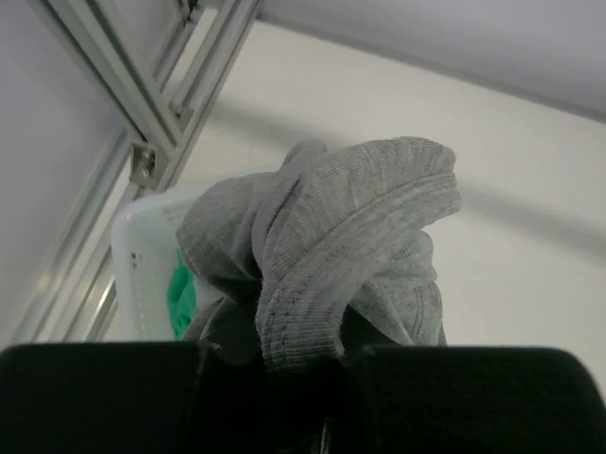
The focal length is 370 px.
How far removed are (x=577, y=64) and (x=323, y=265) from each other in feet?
2.053

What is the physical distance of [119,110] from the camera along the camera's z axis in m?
0.368

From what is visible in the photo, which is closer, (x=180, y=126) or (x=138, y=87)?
(x=138, y=87)

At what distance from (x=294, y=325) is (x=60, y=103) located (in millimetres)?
483

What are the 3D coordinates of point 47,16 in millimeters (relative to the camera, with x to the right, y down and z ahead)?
(-182, -153, 259)

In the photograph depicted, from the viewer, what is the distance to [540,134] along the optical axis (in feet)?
1.797

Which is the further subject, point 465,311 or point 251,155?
point 251,155

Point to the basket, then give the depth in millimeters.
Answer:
(143, 278), 371 millimeters

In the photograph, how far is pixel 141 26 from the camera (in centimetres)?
51.2

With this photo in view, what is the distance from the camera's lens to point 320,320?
0.076m

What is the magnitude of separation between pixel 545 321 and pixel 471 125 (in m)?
0.290

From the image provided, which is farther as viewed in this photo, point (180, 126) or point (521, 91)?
point (521, 91)

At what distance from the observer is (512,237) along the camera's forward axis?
1.640 ft

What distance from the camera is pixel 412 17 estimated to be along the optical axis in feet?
1.734

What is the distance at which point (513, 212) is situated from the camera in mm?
510

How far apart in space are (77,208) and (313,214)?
51.9 cm

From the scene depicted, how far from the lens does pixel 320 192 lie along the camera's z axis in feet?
0.277

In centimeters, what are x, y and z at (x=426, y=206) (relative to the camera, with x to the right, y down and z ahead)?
(3.1, -0.7, 9.4)
